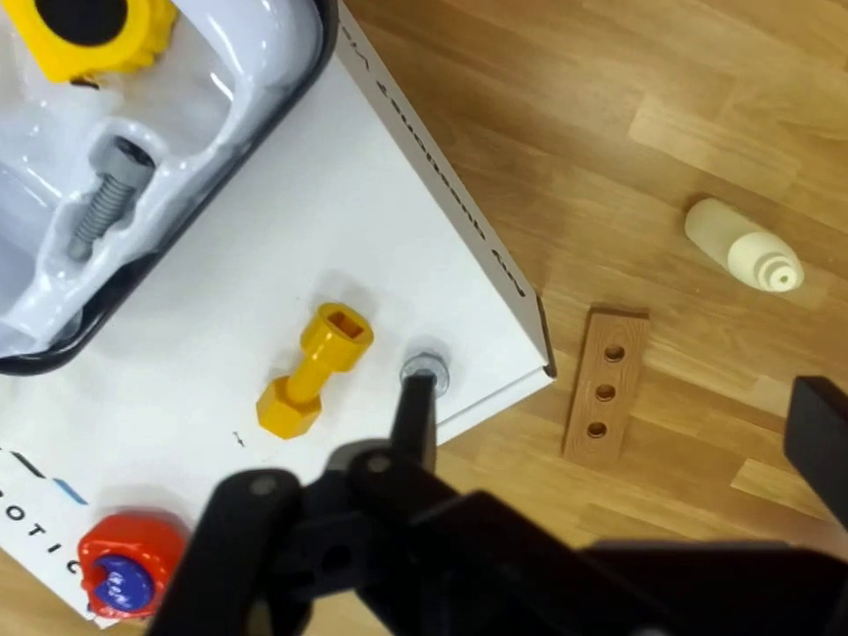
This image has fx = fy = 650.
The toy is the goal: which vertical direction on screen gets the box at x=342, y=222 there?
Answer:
down
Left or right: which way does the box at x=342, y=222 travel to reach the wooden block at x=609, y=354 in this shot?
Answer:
right
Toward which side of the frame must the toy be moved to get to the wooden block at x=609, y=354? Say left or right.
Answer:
right
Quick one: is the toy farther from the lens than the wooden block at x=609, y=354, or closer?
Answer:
closer
